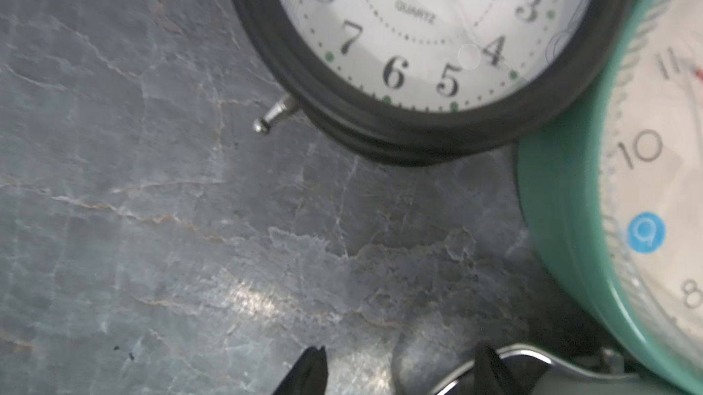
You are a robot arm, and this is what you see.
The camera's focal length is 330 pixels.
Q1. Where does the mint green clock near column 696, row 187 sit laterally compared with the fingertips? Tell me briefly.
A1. About 0.077 metres to the right.

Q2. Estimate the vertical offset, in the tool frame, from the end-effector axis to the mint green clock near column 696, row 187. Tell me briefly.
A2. The gripper should go 0.046 metres up.

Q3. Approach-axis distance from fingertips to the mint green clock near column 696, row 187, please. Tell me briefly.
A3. Roughly 0.013 metres ahead of the tips.

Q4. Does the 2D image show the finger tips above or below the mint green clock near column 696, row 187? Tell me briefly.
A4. In the 2D image, the finger tips are below the mint green clock near column 696, row 187.

